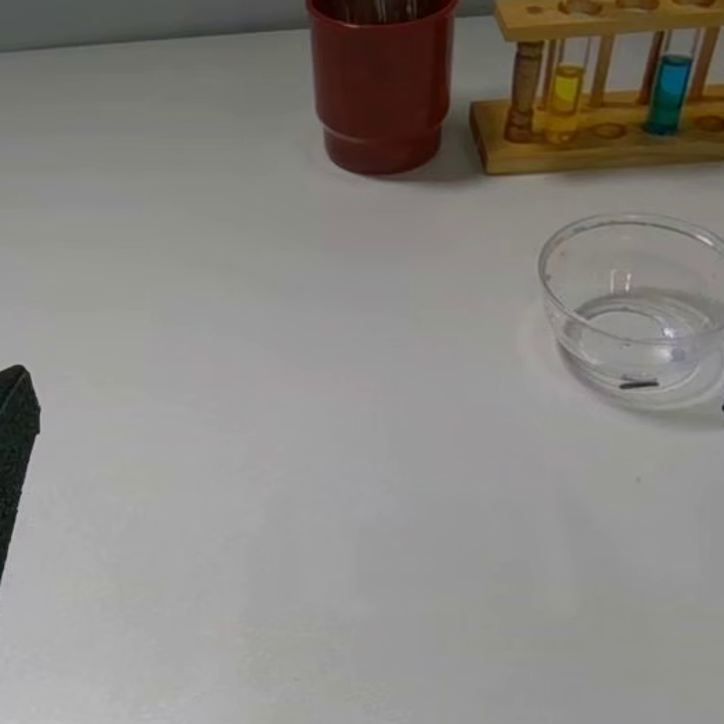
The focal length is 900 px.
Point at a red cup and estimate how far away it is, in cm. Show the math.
Position in the image: (381, 49)
Endpoints: (313, 71), (449, 71)
Apparent size = 449 - 313 = 136 px
Physical size ≈ 7.3 cm
Depth = focal length * physical size / apparent size = 900 * 7.3 / 136 = 48.3 cm
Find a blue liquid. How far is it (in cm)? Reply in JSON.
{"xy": [676, 65], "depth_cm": 47.9}
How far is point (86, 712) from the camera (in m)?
0.300
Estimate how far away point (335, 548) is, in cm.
33.8
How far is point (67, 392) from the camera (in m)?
0.404
